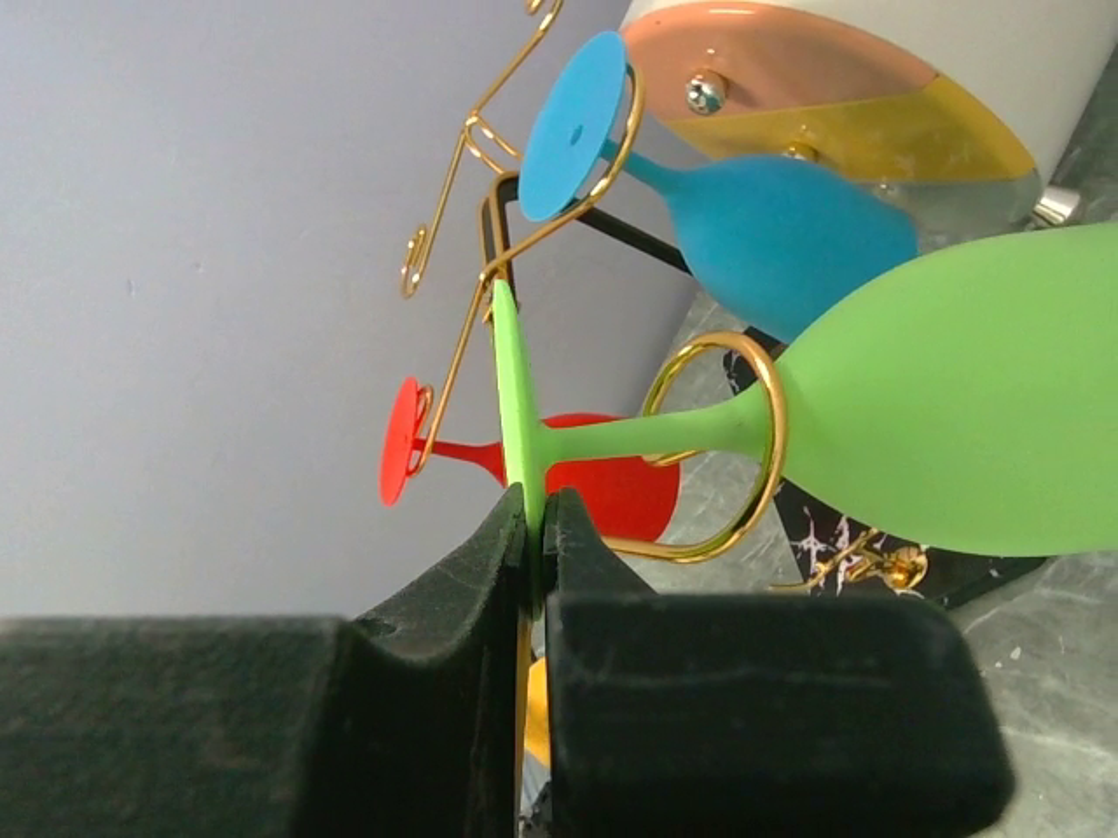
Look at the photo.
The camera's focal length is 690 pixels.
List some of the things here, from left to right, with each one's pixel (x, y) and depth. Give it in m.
blue plastic wine glass: [778, 241]; 0.294 m
black tray: [816, 531]; 0.453 m

